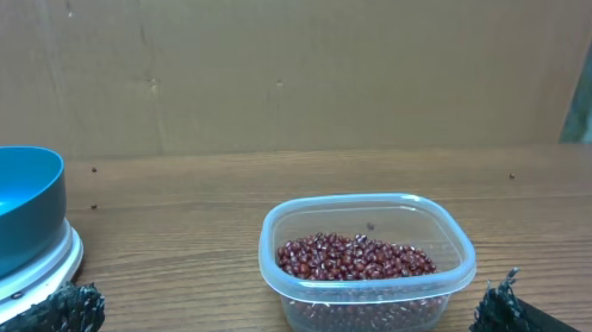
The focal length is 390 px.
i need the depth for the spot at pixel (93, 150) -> Close to 619 mm.
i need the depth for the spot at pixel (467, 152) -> Close to 614 mm.
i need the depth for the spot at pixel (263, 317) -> Close to 322 mm.
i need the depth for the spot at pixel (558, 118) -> Close to 626 mm.
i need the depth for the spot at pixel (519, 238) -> Close to 414 mm.
